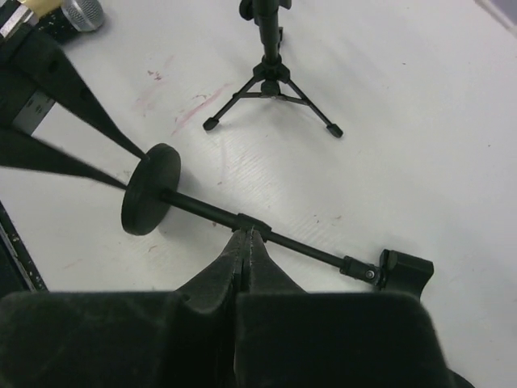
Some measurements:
Seen from the wrist camera, the black stand at 270,73 is offset from the fingertips by 1.9 centimeters to the right.
Projected onto the approach axis, the distance from the fingertips to the black stand at 270,73 comes to 25.5 centimeters.
